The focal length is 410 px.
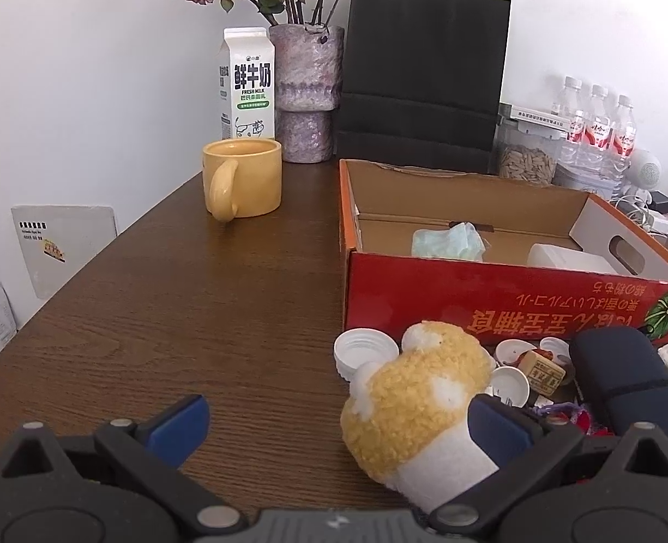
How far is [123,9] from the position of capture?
65.5 centimetres

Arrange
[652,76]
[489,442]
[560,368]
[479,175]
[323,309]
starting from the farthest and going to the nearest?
[652,76] > [479,175] > [323,309] > [560,368] > [489,442]

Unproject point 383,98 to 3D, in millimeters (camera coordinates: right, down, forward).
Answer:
(77, -278, 610)

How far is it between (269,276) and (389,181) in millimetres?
184

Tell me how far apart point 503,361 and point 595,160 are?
609mm

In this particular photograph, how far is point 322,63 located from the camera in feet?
1.93

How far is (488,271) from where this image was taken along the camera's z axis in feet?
0.82

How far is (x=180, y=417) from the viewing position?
0.11 metres

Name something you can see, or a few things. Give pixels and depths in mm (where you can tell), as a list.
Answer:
- yellow mug (244, 179): 440 mm
- open red cardboard box (505, 288): 255 mm
- teal cloth (448, 242): 314 mm
- white block (568, 261)

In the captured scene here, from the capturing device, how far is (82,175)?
0.86m

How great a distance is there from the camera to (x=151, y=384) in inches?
9.35

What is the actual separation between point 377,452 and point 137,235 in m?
0.38

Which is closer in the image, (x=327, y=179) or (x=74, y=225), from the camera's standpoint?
(x=327, y=179)

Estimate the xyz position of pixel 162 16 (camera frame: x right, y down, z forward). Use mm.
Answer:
(-350, -529, 661)

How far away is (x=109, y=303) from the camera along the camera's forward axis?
0.31 meters

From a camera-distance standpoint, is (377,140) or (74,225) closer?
(377,140)

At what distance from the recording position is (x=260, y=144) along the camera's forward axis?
499mm

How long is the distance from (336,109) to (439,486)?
62.8cm
